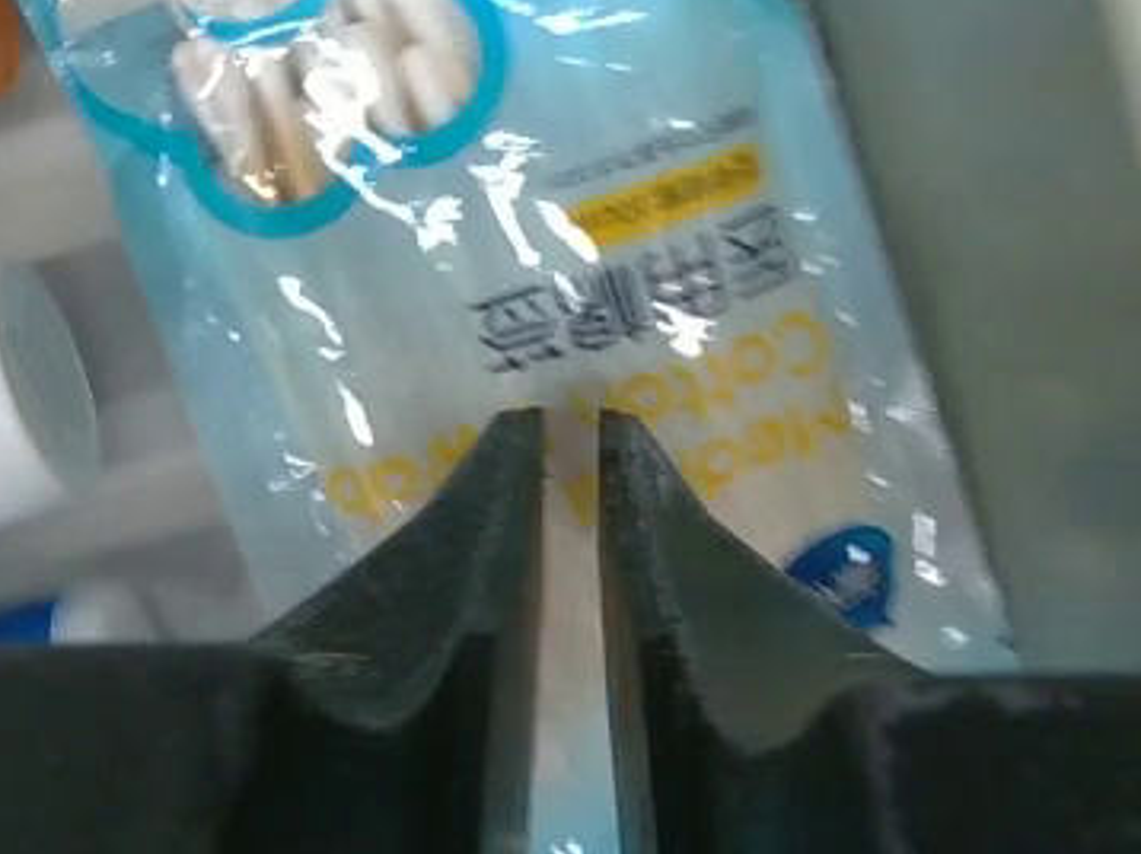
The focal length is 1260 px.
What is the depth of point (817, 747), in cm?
4.1
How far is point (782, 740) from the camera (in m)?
0.043
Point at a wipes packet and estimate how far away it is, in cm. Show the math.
Location: (431, 49)
Opposite edges: (200, 431), (864, 205)
Size in the image = sqrt((864 - 200)^2 + (431 - 205)^2) = 701 px
Physical size ≈ 8.7 cm
Depth = focal length * physical size / size in the image = 1260 * 8.7 / 701 = 15.6 cm
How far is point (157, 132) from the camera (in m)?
0.149
